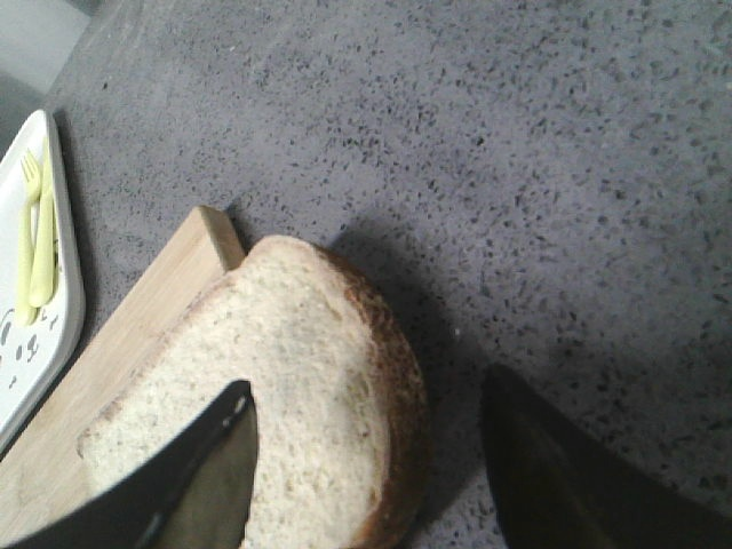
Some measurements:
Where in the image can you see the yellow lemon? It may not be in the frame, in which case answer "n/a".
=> n/a
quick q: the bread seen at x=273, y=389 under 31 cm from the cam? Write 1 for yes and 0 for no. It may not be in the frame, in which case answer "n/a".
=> 1
